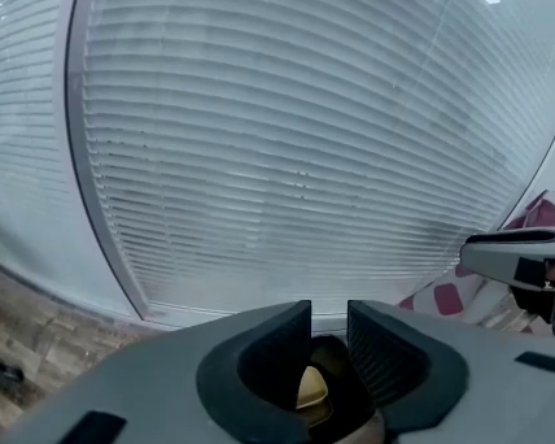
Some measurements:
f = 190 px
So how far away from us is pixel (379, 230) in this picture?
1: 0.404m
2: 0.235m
1
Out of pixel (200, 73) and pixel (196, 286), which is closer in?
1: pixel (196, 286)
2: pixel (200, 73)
2
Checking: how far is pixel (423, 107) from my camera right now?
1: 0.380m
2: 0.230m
2
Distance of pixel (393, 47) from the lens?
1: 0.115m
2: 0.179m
2
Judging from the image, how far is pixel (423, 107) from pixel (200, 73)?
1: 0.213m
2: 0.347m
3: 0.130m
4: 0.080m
2
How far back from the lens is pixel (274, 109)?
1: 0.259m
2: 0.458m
1
